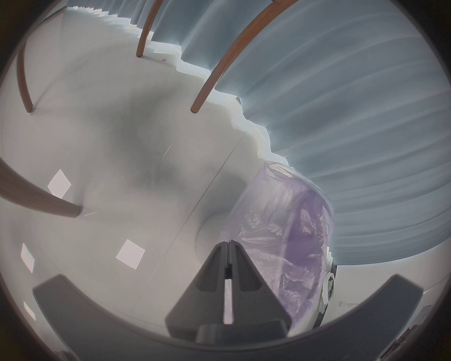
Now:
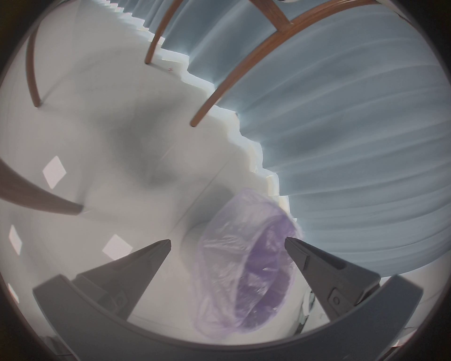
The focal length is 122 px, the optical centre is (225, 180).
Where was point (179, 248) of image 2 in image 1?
[194, 244]
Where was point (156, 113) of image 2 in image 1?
[154, 102]
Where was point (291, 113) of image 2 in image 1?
[296, 90]
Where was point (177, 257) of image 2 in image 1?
[192, 255]
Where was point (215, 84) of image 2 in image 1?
[212, 69]
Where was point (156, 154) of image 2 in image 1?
[158, 144]
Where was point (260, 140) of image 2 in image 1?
[266, 124]
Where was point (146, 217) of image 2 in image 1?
[153, 214]
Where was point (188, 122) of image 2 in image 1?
[188, 108]
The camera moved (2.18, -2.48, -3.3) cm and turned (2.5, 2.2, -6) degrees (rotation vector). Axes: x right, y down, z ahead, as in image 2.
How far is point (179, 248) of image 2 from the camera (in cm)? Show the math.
Same point in image 1: (194, 244)
Lens distortion: too large to triangulate
Depth ≈ 31.1 cm
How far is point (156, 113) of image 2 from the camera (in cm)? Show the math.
Same point in image 1: (154, 102)
Lens distortion: too large to triangulate
Depth ≈ 33.0 cm
